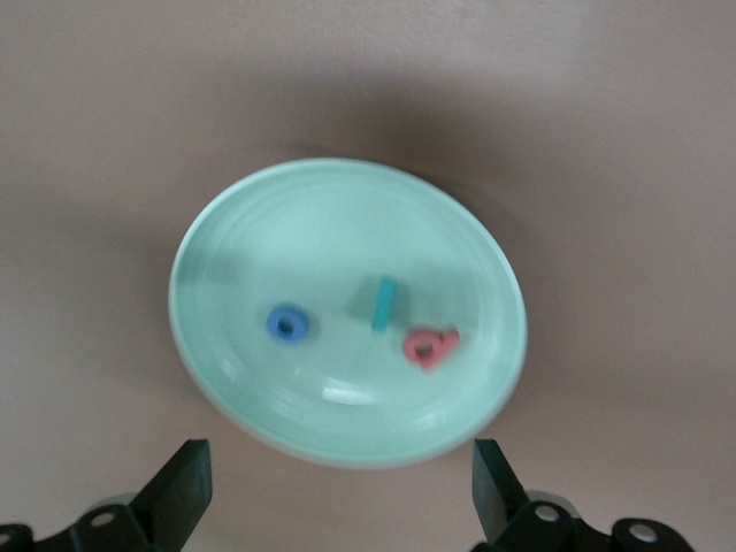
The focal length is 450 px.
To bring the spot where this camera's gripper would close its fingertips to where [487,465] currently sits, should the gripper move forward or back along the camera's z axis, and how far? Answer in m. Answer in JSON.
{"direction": "back", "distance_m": 0.034}

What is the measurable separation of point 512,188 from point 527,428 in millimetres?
167

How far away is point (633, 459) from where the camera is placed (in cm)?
30.2

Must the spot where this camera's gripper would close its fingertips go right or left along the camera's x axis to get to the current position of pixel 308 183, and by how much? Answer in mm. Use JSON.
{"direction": "left", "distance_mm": 21}

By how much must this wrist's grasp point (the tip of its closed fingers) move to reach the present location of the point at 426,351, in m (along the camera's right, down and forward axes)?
(0.043, -0.020, 0.107)

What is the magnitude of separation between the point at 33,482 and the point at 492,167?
0.46 m

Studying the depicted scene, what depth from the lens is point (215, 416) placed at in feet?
1.07

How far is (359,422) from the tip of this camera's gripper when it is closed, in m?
0.14

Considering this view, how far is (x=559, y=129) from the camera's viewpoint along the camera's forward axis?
0.698 feet

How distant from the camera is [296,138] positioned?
0.748ft

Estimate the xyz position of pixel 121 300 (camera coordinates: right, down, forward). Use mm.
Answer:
(-162, 13, 287)

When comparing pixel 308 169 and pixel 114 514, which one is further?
pixel 308 169

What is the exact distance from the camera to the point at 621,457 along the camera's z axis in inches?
11.90

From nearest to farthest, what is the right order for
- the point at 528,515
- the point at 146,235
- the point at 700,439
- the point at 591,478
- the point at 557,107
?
1. the point at 528,515
2. the point at 557,107
3. the point at 146,235
4. the point at 700,439
5. the point at 591,478

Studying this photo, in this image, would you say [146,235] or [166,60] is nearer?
[166,60]

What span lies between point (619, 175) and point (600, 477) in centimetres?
21.7

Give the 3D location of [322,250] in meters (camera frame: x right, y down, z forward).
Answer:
(-0.027, -0.017, 0.249)

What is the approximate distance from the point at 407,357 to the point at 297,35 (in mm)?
181

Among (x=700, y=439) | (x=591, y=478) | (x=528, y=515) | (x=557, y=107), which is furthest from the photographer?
(x=591, y=478)

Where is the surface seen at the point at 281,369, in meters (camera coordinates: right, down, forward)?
(-0.058, 0.057, 0.288)

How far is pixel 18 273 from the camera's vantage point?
0.936ft

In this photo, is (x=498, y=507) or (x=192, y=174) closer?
(x=498, y=507)

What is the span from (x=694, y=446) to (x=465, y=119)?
0.26 metres

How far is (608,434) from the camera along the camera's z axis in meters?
0.29

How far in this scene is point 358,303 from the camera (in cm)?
26.3

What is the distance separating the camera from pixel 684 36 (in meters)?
0.19

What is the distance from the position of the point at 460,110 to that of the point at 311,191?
84 mm
